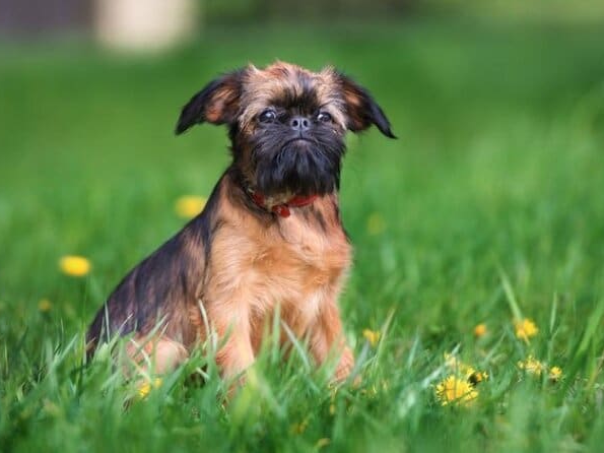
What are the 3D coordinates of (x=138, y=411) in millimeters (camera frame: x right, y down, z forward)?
(-414, 469, 2837)

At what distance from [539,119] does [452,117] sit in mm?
1357

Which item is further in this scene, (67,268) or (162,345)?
(67,268)

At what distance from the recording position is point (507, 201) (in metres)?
6.24

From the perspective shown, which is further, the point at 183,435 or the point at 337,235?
the point at 337,235

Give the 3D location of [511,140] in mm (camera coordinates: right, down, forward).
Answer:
(1520, -624, 8122)

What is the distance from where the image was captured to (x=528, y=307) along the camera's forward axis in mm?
4341

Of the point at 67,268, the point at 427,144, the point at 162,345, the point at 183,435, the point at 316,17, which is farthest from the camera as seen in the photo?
the point at 316,17

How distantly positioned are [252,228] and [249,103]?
1.31ft

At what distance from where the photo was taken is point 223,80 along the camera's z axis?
12.0ft

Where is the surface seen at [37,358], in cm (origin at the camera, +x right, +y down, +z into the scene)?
(-85, 42, 362)

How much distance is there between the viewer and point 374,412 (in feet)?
9.68

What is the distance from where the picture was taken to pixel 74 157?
995 centimetres

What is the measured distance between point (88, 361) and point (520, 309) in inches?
69.1

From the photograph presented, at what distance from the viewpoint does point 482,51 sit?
13.4 meters

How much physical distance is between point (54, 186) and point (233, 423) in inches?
204

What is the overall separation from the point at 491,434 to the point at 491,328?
131 centimetres

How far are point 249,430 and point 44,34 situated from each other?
14845 mm

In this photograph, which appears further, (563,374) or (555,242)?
(555,242)

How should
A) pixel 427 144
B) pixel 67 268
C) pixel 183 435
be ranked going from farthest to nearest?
1. pixel 427 144
2. pixel 67 268
3. pixel 183 435

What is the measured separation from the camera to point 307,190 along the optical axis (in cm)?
352

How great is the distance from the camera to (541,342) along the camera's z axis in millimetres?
3487

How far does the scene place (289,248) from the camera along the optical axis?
3.55 metres
